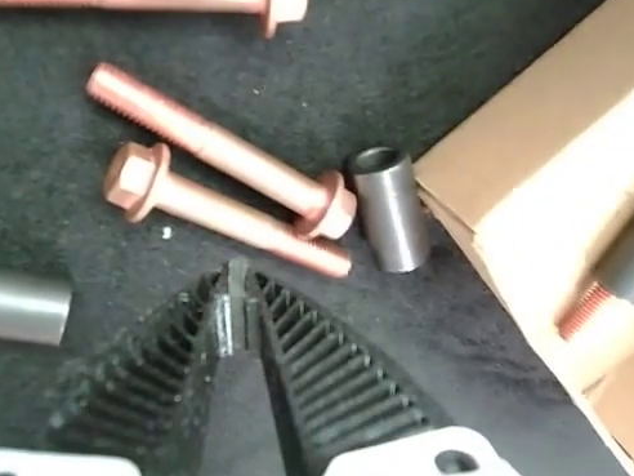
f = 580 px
<question>Which one is closer up, the cardboard box @ (539, 146) or the spot at pixel (586, 285)?
A: the spot at pixel (586, 285)
B: the cardboard box @ (539, 146)</question>
<answer>B</answer>
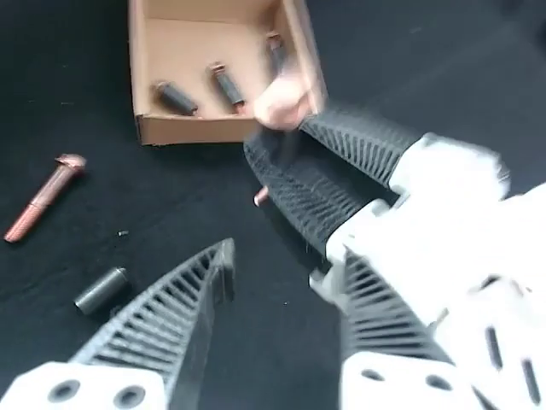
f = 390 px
<question>Which one is closer up, the cardboard box @ (206, 43) or the spot at pixel (100, 365)?
A: the spot at pixel (100, 365)
B: the cardboard box @ (206, 43)</question>
<answer>A</answer>
